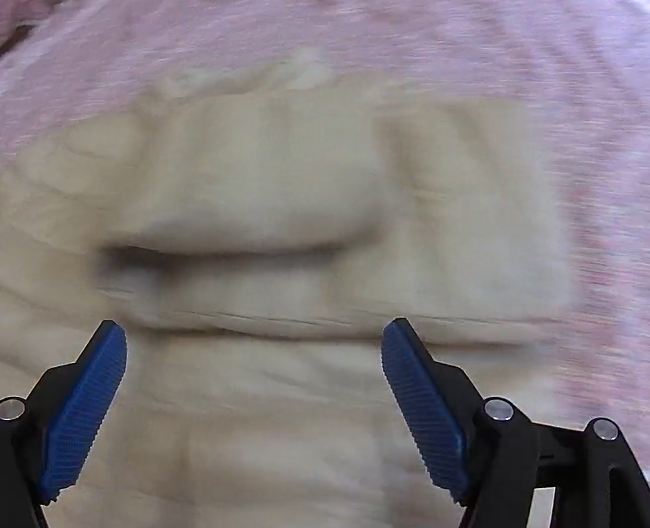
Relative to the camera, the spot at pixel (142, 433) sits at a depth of 0.170 meters.
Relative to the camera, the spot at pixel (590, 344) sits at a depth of 0.194 meters.
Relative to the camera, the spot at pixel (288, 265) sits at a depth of 0.191 meters.
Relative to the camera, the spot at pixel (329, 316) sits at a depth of 0.179 meters.
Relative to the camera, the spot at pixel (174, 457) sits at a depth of 0.162 meters.
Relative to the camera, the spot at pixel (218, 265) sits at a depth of 0.194 meters.
